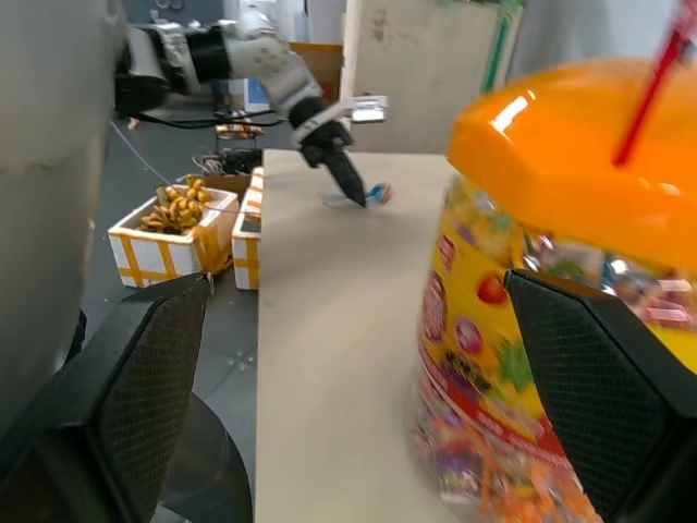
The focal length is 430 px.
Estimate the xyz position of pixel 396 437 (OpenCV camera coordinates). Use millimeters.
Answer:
(35, 113, 271)

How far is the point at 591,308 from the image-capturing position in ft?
0.239

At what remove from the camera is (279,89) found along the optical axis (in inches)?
19.03

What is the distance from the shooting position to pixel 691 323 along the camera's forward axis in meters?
0.126

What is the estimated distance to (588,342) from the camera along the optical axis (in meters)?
0.072

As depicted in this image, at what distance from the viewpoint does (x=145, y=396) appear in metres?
0.067

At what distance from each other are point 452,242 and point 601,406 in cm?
11.7

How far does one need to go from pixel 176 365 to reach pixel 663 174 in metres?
0.128

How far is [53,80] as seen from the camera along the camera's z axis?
0.666 ft

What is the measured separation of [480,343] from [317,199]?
431 mm

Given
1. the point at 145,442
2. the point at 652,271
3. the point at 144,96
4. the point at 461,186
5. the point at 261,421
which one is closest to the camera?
the point at 145,442

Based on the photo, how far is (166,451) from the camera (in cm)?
7.4

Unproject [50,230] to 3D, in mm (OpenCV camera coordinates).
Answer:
(-153, -15, 222)

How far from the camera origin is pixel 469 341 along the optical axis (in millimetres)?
180

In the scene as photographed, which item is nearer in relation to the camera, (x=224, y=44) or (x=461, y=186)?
(x=461, y=186)

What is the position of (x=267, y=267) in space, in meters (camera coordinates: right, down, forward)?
(-0.076, 0.008, 0.437)

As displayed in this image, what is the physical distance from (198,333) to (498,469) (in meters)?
0.166

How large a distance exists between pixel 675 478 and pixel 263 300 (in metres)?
0.353

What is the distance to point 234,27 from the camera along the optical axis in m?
0.449

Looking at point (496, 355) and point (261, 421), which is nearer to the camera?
point (496, 355)

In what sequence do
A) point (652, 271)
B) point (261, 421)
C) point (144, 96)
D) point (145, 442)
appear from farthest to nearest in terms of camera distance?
point (144, 96)
point (261, 421)
point (652, 271)
point (145, 442)

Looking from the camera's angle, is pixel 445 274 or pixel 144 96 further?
pixel 144 96

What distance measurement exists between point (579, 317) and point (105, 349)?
7.8 cm
